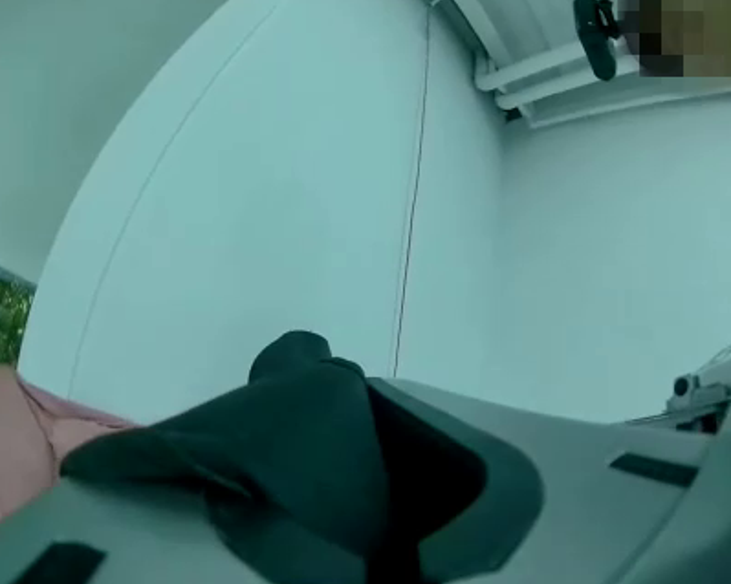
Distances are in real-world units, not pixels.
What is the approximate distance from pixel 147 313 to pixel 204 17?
83.4 centimetres

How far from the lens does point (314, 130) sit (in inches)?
23.09

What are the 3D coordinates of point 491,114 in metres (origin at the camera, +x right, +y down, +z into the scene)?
(0.765, -1.022, 1.338)

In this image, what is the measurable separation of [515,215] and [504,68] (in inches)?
31.14

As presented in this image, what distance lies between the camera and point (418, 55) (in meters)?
0.85

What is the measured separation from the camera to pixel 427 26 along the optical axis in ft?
2.97

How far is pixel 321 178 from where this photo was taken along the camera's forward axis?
2.014 ft

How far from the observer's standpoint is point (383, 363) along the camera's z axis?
0.80 metres

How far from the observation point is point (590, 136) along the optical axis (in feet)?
3.70

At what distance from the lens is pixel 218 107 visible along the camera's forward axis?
17.03 inches

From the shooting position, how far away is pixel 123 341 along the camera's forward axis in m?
0.38

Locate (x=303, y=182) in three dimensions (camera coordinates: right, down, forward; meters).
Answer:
(-0.142, -0.247, 0.583)

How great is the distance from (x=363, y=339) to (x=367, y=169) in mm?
464

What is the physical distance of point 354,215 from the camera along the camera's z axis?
0.69m

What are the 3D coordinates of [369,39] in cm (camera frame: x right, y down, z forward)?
(1.8, -82.3, 67.6)

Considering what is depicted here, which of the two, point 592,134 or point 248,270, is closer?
point 248,270

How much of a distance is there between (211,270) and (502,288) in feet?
4.30

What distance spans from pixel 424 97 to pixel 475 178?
0.45 metres

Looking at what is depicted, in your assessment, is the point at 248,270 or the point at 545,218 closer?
the point at 248,270

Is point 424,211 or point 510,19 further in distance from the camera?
point 510,19

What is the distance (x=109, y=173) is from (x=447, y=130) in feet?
3.70

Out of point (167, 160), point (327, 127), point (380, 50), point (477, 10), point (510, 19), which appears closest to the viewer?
point (167, 160)

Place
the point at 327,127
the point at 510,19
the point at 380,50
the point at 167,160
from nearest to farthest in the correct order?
the point at 167,160, the point at 327,127, the point at 380,50, the point at 510,19
